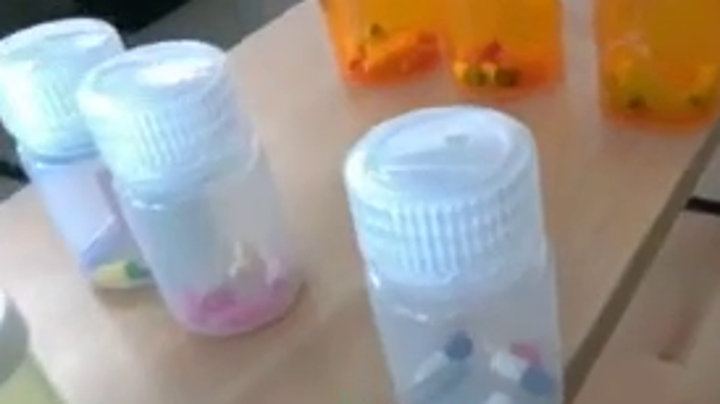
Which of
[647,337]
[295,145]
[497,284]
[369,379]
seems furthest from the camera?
[647,337]

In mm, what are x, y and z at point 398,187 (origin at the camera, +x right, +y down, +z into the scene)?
(6, -2, 137)

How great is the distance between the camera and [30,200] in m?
0.290

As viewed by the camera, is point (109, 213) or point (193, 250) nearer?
point (193, 250)

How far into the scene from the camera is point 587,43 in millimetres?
305

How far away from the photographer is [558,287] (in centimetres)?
20.0

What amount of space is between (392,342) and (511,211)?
0.035 m

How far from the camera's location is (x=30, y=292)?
0.246 metres

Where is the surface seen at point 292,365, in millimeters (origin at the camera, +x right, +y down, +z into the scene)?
(-15, 38, 197)

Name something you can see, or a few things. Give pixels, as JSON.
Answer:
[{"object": "clear bottle", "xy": [453, 284]}]

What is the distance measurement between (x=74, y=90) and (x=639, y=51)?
147 mm

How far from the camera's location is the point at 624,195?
0.737ft

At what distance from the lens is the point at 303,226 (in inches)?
9.60

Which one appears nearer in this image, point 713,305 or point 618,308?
point 618,308

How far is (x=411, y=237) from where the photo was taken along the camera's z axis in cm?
13.4

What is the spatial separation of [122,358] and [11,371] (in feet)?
0.283

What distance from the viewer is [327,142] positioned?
0.926 ft

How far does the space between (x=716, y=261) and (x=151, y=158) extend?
0.315 meters
